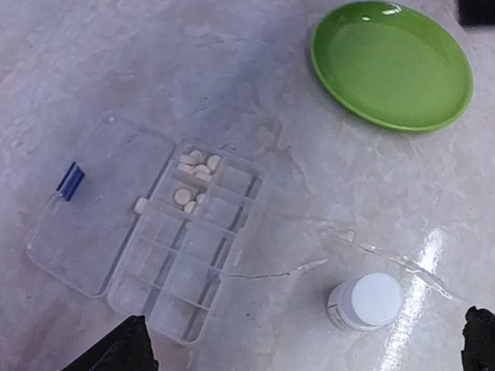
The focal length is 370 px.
What sign is the green plate at pixel (391, 65)'s horizontal offset from centre if rightward counts as positive, negative or positive?
A) positive
B) negative
A
Which side of the image centre is crowded by the pill organiser at pixel (124, 243), right or left?
A) left
B) right
A
For a person standing where the camera is and facing the same way, which hand, left or right, is farther from the white bottle at pixel (366, 303)?
A) left
B) right
A
